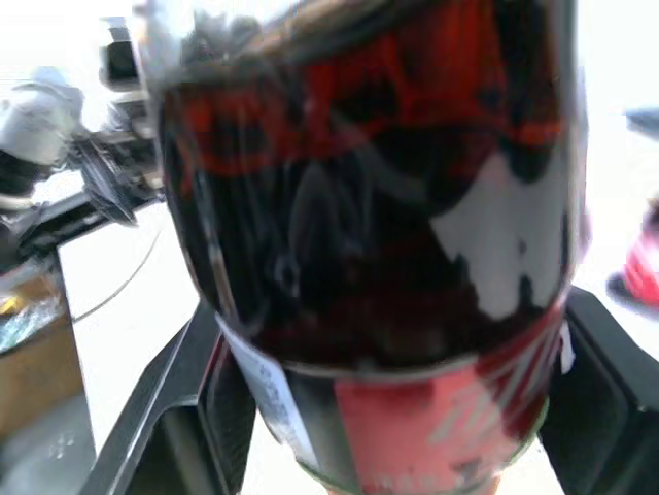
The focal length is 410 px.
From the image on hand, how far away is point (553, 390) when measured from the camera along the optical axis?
6.8 cm

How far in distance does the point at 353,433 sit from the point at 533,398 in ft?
0.101

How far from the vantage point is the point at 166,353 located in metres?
0.066

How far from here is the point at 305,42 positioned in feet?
0.168

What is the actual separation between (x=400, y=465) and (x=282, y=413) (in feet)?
0.064

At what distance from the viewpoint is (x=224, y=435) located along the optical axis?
6.4 centimetres

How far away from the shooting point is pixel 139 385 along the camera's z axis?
0.063 m

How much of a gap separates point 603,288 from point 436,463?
251mm

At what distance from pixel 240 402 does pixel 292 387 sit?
0.013m

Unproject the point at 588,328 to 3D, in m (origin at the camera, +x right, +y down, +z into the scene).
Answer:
(0.043, 0.013, 0.066)

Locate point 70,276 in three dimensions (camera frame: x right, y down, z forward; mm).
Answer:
(-364, 43, 577)

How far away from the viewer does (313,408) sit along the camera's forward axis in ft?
0.200

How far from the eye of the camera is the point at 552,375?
6.7cm

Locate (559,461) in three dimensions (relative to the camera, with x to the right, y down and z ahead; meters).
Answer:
(0.039, 0.035, 0.066)

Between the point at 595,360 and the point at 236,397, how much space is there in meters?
0.057

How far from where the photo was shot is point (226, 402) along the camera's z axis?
0.210ft

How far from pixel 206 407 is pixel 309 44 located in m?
0.053

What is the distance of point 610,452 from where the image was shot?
0.193ft
